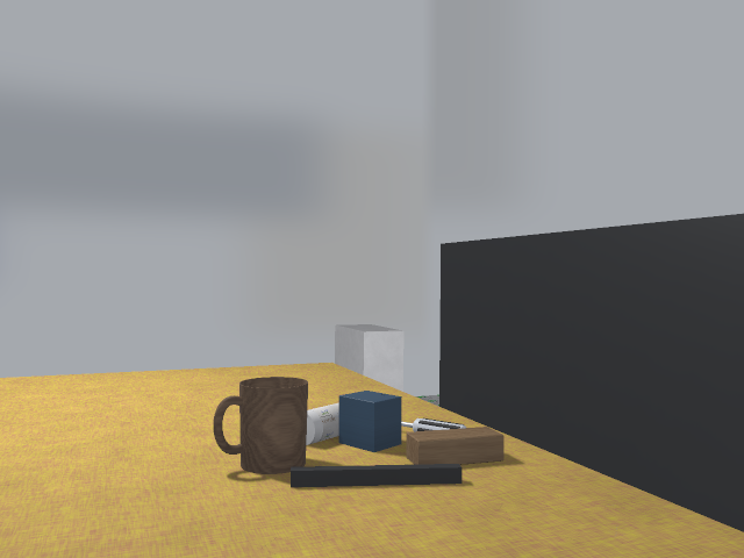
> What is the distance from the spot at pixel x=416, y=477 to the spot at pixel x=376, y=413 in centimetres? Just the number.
13.0
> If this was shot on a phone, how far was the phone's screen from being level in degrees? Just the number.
90
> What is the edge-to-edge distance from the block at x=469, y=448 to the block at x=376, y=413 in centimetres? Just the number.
4.3
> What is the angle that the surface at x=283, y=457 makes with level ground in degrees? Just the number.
88
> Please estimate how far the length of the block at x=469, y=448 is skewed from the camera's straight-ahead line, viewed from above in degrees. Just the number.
73
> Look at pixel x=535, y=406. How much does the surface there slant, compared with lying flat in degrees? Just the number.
90
